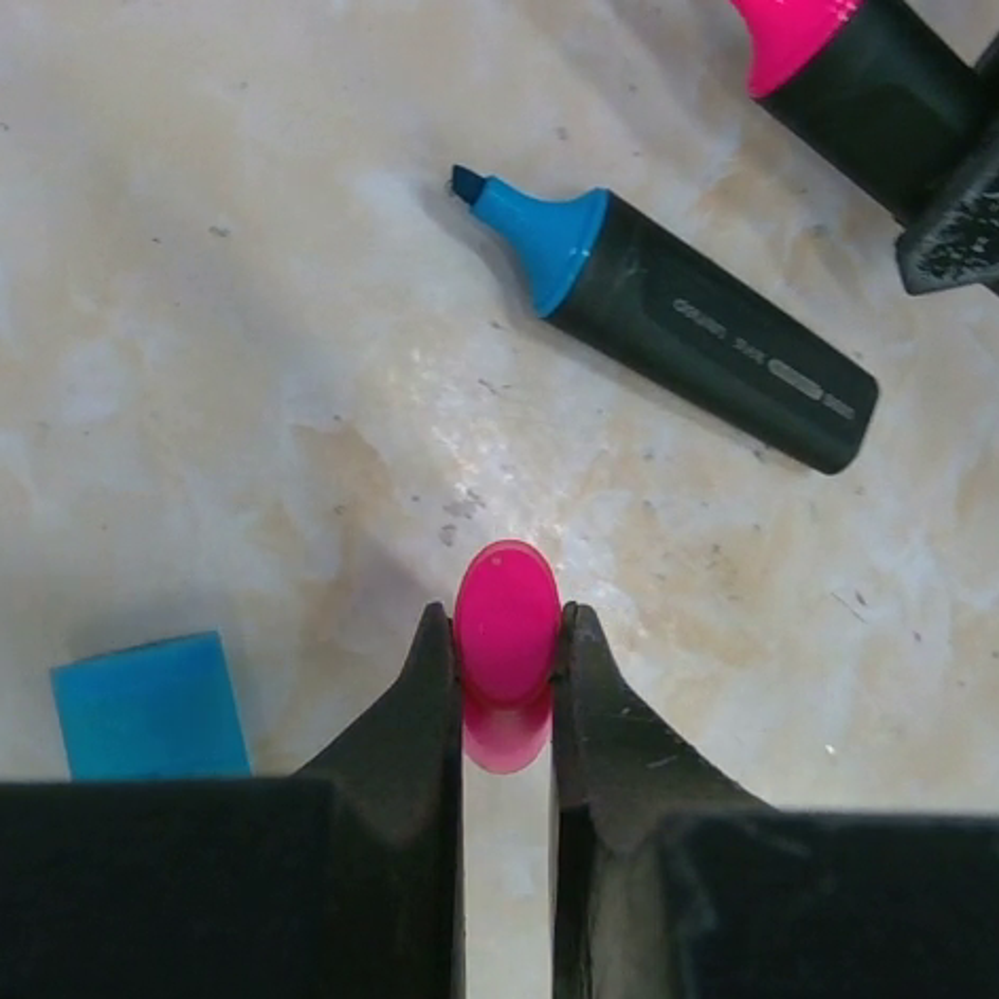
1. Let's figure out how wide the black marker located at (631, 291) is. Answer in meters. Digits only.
0.025
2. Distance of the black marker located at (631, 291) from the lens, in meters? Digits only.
0.167
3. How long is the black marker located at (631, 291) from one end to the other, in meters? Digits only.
0.098
